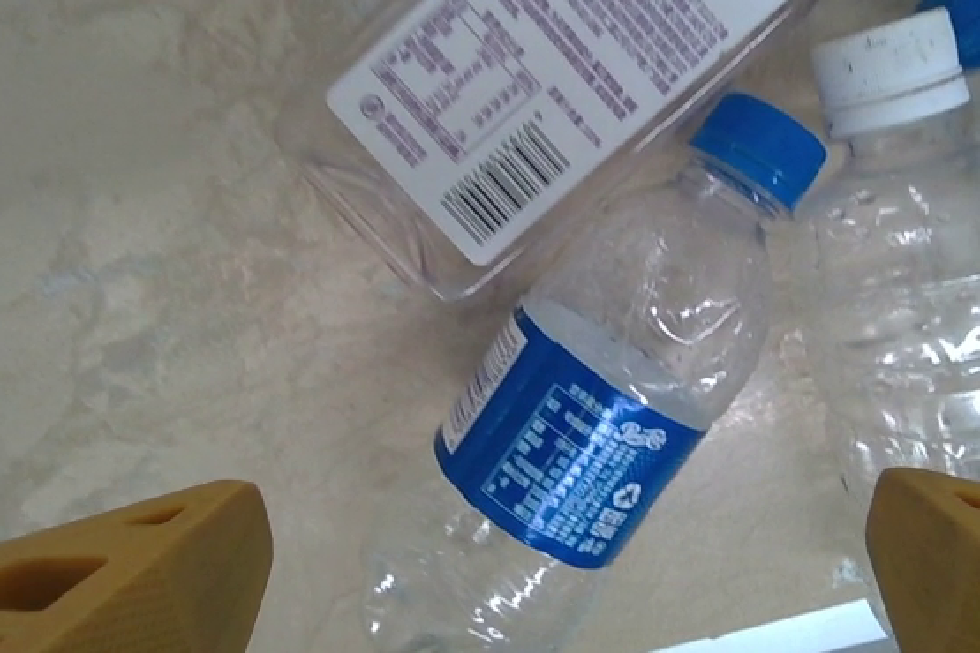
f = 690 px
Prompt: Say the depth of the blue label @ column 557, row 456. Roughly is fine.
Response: Its depth is about 6 inches.

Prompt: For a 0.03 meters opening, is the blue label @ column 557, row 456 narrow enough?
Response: no

